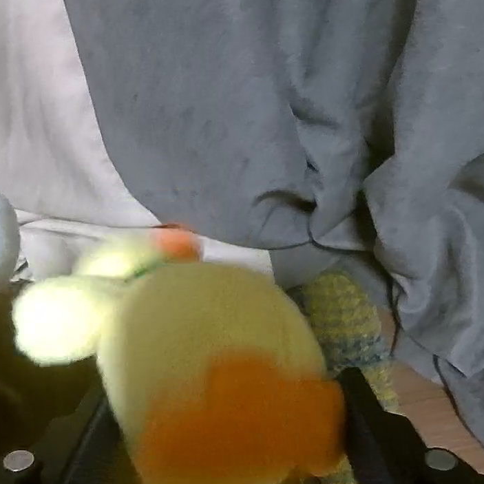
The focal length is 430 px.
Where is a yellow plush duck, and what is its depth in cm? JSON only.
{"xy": [224, 398], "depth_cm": 9.0}
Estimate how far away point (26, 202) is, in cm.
36.2
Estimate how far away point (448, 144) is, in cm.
22.8
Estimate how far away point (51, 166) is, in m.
0.351
